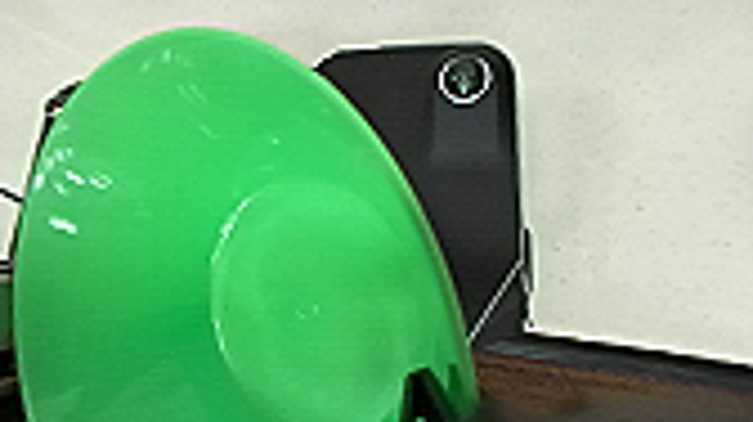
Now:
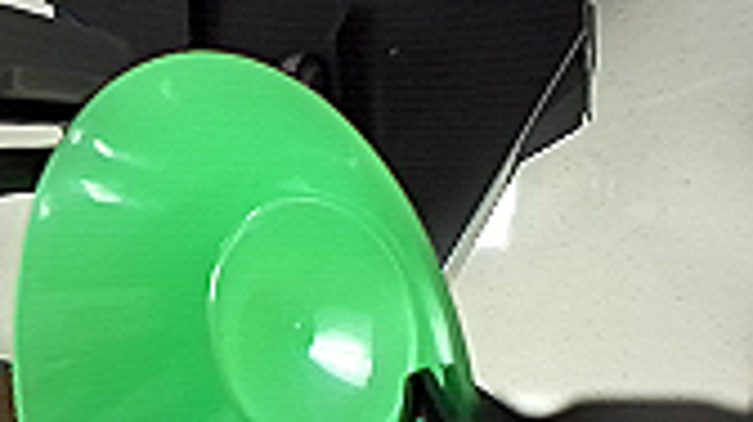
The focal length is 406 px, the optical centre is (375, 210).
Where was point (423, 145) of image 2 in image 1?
hidden
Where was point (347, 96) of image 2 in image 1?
hidden
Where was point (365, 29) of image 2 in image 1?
hidden
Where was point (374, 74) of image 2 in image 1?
hidden
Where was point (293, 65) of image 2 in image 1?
hidden
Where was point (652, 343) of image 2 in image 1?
out of view
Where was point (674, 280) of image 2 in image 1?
out of view
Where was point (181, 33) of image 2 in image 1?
hidden
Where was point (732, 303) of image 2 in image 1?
out of view
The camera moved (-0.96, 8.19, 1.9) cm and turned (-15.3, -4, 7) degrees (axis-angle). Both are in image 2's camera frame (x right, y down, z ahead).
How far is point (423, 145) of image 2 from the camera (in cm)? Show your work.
Match in image 1: hidden, so can't triangulate
Depth ≈ 39.7 cm
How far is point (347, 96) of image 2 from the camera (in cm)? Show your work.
Match in image 1: hidden, so can't triangulate
Depth ≈ 41.4 cm
